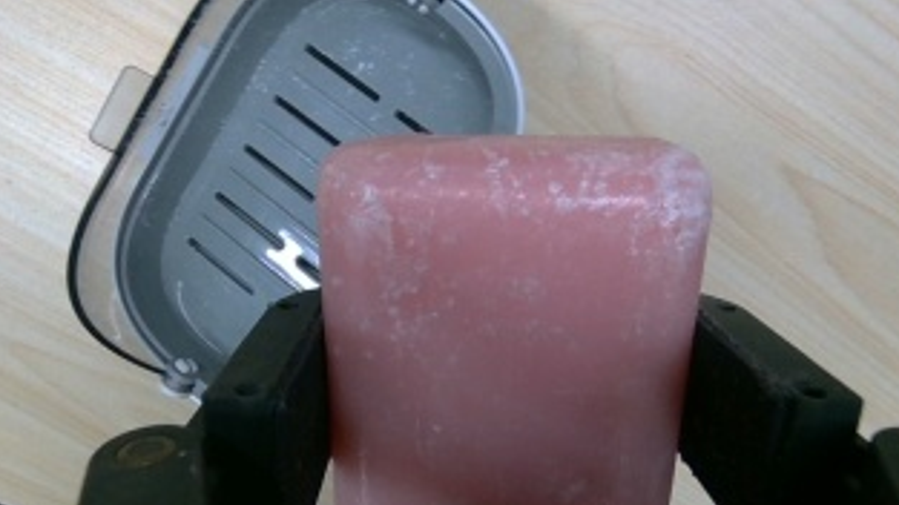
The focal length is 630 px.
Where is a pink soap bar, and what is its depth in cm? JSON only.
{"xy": [512, 245], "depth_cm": 7.9}
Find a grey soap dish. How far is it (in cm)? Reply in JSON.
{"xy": [334, 50], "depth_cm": 16.9}
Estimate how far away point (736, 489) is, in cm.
8.0
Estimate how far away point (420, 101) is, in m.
0.165
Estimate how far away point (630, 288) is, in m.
0.081
